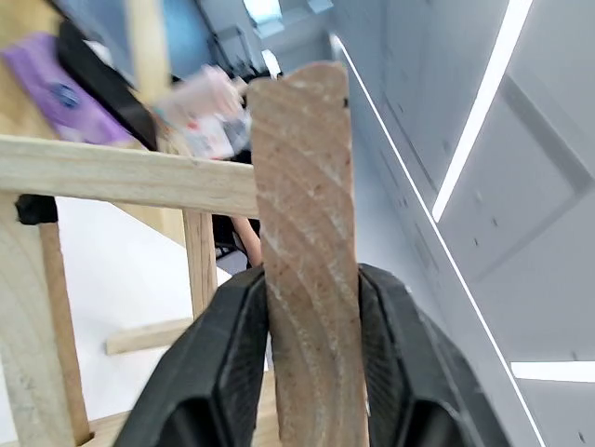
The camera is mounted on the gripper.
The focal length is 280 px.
Which is the closer of the two, the crossbar at x=120, y=171 or the slotted seat board at x=303, y=187?
The slotted seat board
depth from camera for the surface at x=127, y=126
0.404 m
What depth does the camera see the surface at x=11, y=223 at?
0.106 m
